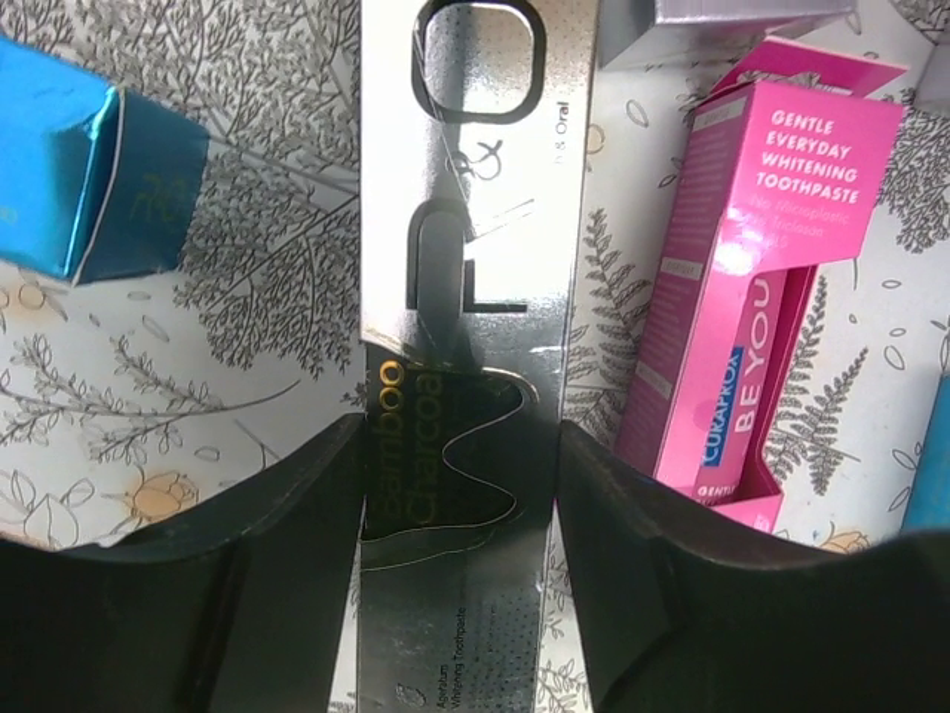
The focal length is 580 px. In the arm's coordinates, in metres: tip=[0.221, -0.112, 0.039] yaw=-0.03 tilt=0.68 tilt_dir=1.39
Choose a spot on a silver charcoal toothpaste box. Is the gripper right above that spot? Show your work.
Silver charcoal toothpaste box: pixel (477, 88)
Going straight down, the gripper lands at: (458, 432)
Error right in the picture ≈ 0.003 m
Error up in the picture ≈ 0.078 m
Picture right, in the arm's axes = (cos(yaw), sin(yaw)) = (cos(-0.03), sin(-0.03)) = (1.000, -0.030)
Picture up, in the arm's axes = (-sin(yaw), cos(yaw)) = (0.030, 1.000)
Move = error right × picture right + error up × picture up = 0.003 × (1.000, -0.030) + 0.078 × (0.030, 1.000) = (0.005, 0.078) m
Goal = tip + move = (0.221, -0.112) + (0.005, 0.078) = (0.226, -0.034) m
Length of the move = √(0.005² + 0.078²) = 0.078 m
Lined up (within 0.02 m)? 0.078 ≥ 0.02, so no
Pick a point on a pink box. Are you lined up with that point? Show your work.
Pink box: pixel (790, 147)
Going straight down, the gripper lands at: (458, 432)
Error right in the picture ≈ 0.074 m
Error up in the picture ≈ 0.068 m
Picture right, in the arm's axes = (cos(yaw), sin(yaw)) = (cos(-0.03), sin(-0.03)) = (1.000, -0.030)
Picture up, in the arm's axes = (-sin(yaw), cos(yaw)) = (0.030, 1.000)
Move = error right × picture right + error up × picture up = 0.074 × (1.000, -0.030) + 0.068 × (0.030, 1.000) = (0.076, 0.066) m
Goal = tip + move = (0.221, -0.112) + (0.076, 0.066) = (0.297, -0.046) m
Length of the move = √(0.076² + 0.066²) = 0.101 m
Lined up (within 0.02 m)? 0.101 ≥ 0.02, so no
